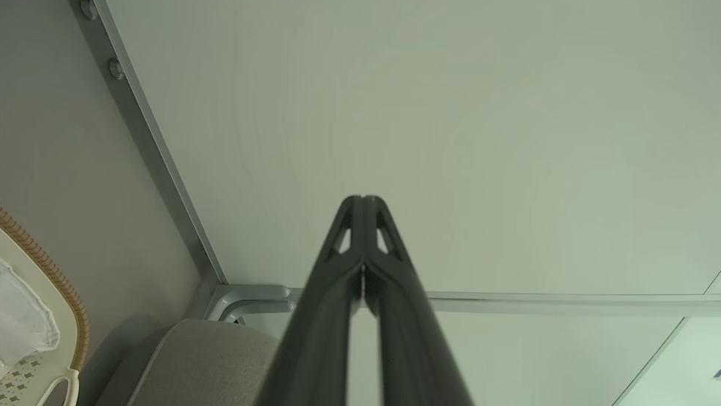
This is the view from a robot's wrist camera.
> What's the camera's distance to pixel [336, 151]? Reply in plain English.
Somewhere near 635 millimeters.
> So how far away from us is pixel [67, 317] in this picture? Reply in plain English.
Approximately 396 millimeters.
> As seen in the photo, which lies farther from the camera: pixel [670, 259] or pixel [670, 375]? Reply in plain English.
That would be pixel [670, 375].
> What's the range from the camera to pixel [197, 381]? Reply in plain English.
Looks like 563 millimeters.
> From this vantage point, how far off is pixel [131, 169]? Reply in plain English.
670 millimeters from the camera.
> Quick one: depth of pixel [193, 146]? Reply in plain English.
I'd say 647 millimeters.
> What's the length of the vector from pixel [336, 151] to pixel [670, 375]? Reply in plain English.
Roughly 1017 millimeters.
